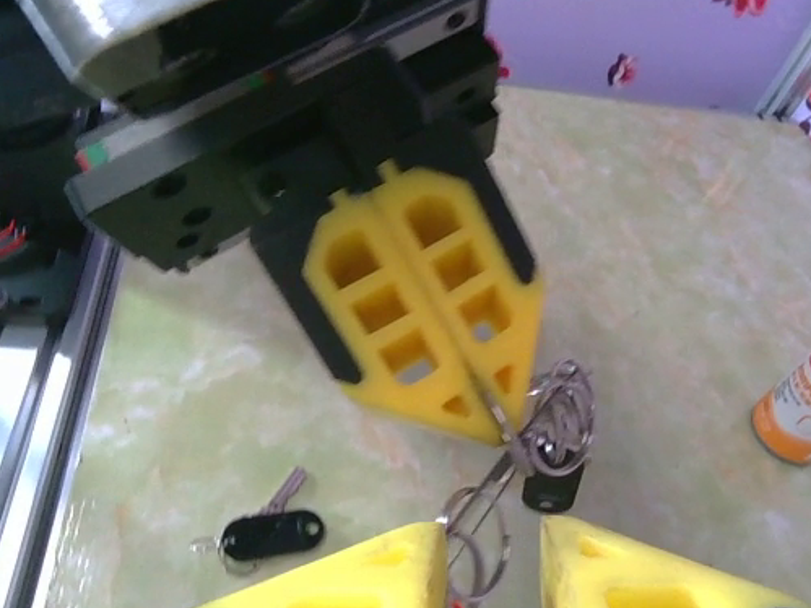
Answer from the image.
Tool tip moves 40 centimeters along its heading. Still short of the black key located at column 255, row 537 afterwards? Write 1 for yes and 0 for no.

0

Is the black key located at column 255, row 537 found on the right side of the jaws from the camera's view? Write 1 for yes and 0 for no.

0

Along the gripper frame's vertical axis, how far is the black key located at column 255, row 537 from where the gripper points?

down 15.9 centimeters

